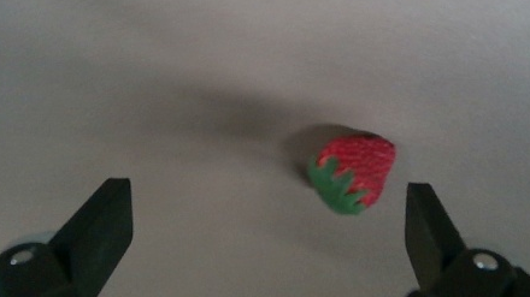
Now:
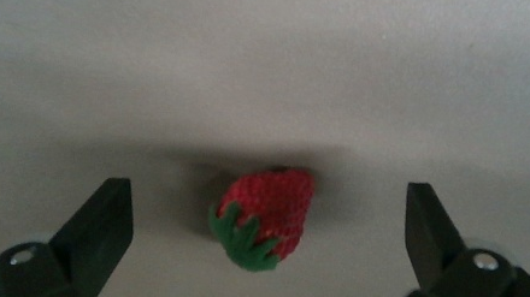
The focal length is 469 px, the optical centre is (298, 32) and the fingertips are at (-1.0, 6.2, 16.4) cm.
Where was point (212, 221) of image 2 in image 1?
[312, 169]
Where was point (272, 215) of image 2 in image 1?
[363, 172]
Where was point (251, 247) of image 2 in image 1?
[344, 194]
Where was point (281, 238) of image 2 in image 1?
[368, 191]
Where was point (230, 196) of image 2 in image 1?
[329, 151]
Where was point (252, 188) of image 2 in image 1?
[346, 147]
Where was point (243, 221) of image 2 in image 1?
[340, 173]
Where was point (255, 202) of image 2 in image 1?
[350, 159]
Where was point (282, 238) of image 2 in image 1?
[368, 191]
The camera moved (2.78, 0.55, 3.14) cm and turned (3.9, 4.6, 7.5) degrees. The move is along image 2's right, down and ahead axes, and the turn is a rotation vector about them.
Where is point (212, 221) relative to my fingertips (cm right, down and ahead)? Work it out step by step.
Match in image 1: (312, 169)
Lens distortion: small
Without the rotation = (312, 169) rotated by (-3.9, -4.6, -7.5) degrees = (295, 204)
Parallax in x = 295 - 212 = 83 px
Pixels from centre = 295 - 298 = -3 px
Depth = (focal length × move right - pixels from centre × move ahead) / parallax = (469 × 2.78 - (-3) × 3.14) / 83 = (1303.82 - (-9.42)) / 83 = 1313.24 / 83 = 15.8 cm
Right of the camera = (x - centre x) × depth / focal length = (212 - 298) × 15.8 / 469 = -2.9 cm
Down from the camera = (y - centre y) × depth / focal length = (221 - 32) × 15.8 / 469 = 6.4 cm
Offset = (right, down, depth) - fingertips = (-2.9, 6.4, 15.8) - (-1.0, 6.2, 16.4) = (-1.9, 0.2, -0.6) cm
Between the fingers? yes
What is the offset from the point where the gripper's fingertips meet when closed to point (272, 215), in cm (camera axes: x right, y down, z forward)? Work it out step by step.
Match in image 1: (363, 172)
Lens distortion: small
Without the rotation = (363, 172) rotated by (-3.9, -4.6, -7.5) degrees = (346, 199)
Parallax in x = 346 - 272 = 74 px
Pixels from centre = 346 - 298 = 48 px
Depth = (focal length × move right - pixels from centre × move ahead) / parallax = (469 × 2.78 - 48 × 3.14) / 74 = (1303.82 - 150.72) / 74 = 1153.1 / 74 = 15.6 cm
Right of the camera = (x - centre x) × depth / focal length = (272 - 298) × 15.6 / 469 = -0.9 cm
Down from the camera = (y - centre y) × depth / focal length = (215 - 32) × 15.6 / 469 = 6.1 cm
Offset = (right, down, depth) - fingertips = (-0.9, 6.1, 15.6) - (-1.0, 6.2, 16.4) = (0.1, -0.1, -0.8) cm
Between the fingers? yes
